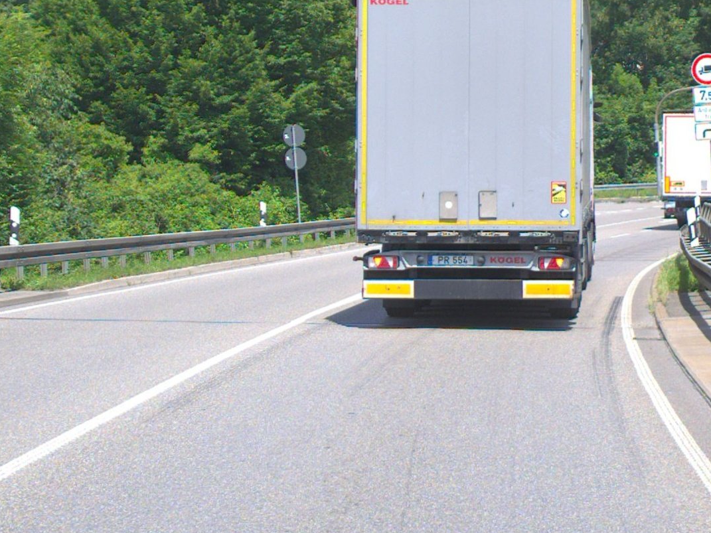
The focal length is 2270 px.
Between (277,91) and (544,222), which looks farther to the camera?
(277,91)

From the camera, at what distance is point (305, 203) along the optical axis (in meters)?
65.4

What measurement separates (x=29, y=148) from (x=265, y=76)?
23763 millimetres

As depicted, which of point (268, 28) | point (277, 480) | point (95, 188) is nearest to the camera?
point (277, 480)

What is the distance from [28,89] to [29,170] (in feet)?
4.87

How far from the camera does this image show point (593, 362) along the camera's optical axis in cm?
2053

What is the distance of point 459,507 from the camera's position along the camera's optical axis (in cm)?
1115

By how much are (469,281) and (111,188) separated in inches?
896

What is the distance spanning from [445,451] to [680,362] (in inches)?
286

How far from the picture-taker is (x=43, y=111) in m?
43.0

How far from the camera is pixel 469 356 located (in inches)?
835

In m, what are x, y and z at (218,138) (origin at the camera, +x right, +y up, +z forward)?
(-3.79, 3.52, 62.91)

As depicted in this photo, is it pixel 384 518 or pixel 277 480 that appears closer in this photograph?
pixel 384 518

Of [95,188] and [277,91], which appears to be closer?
[95,188]

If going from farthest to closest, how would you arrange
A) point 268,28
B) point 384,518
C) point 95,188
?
1. point 268,28
2. point 95,188
3. point 384,518

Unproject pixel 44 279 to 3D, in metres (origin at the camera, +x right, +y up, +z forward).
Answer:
(-4.58, -0.18, 33.54)

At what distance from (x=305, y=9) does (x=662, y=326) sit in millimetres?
41126

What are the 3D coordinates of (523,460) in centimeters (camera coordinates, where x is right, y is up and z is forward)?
(97, -111, 1312)

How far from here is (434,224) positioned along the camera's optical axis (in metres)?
25.0

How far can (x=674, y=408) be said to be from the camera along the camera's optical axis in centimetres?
1620

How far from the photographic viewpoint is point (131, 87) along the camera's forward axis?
64.8 meters

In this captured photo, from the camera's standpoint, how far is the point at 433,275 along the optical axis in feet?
83.0

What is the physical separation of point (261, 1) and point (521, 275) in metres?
39.9
